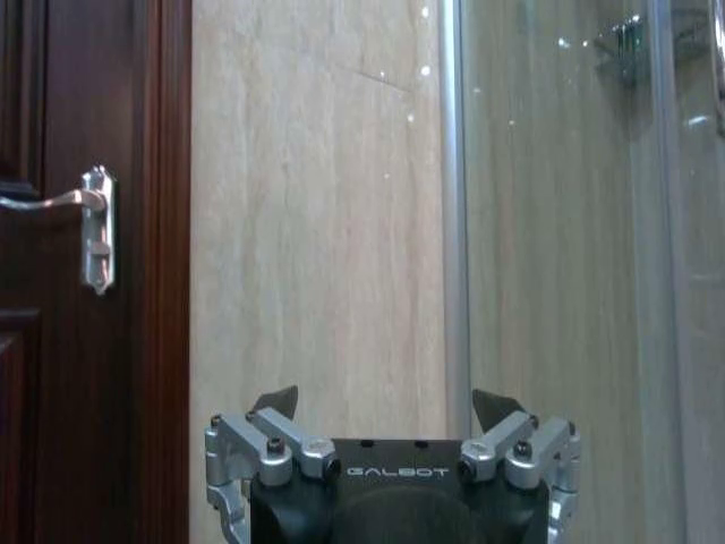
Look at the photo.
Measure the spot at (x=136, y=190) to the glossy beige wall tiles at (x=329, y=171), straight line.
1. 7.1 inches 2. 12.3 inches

2

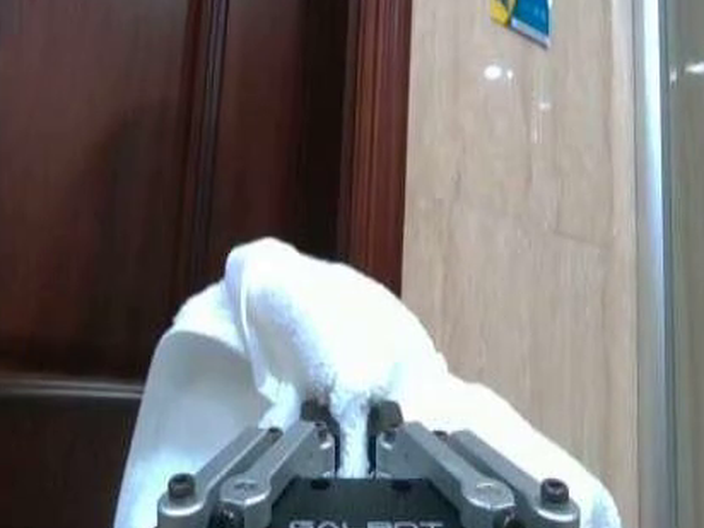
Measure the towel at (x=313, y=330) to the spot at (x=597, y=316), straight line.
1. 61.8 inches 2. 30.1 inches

2

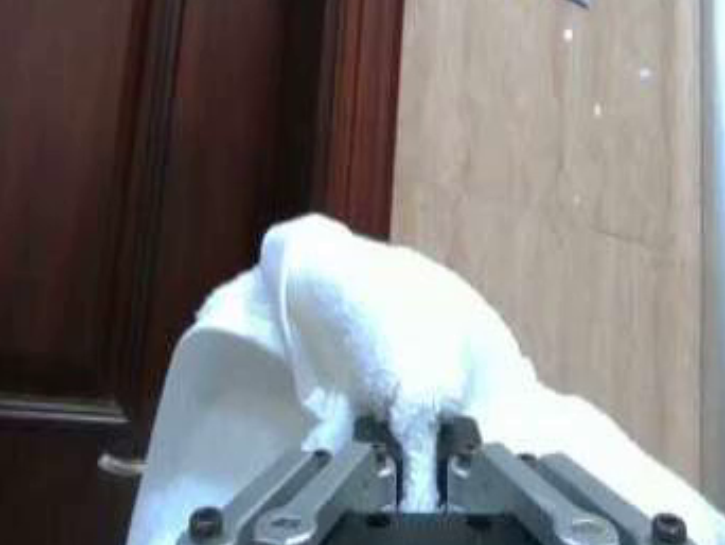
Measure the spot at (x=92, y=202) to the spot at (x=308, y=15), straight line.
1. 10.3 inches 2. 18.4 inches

1

